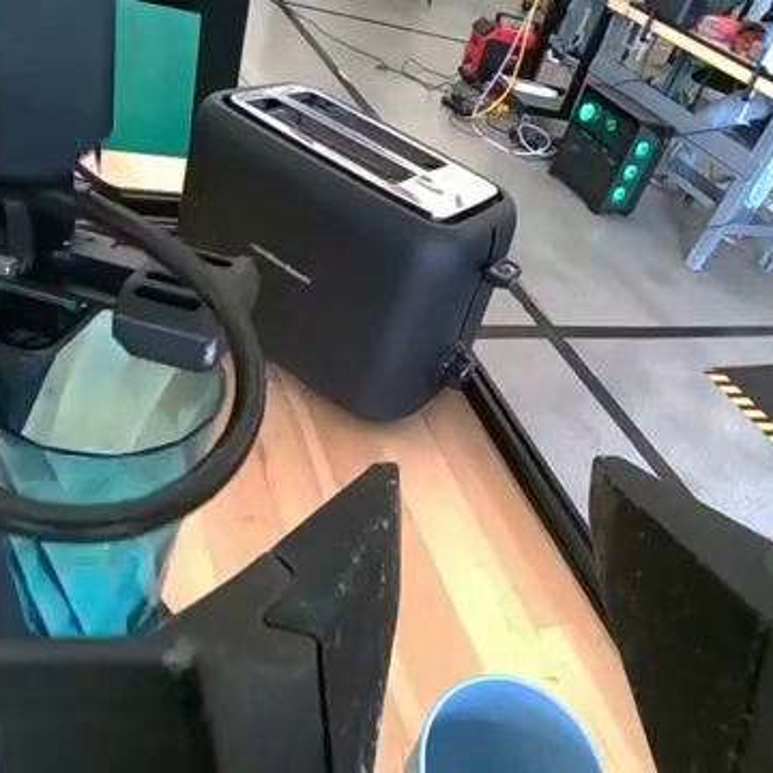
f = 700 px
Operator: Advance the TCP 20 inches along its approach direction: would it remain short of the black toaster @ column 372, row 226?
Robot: Nope.
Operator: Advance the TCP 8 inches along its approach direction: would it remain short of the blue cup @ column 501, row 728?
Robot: Nope.
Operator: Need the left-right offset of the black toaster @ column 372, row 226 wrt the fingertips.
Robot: 3.9 centimetres to the left, roughly.
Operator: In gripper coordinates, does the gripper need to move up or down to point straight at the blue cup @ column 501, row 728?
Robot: The gripper should go down.
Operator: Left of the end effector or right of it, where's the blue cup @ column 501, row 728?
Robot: From what I can see, right.
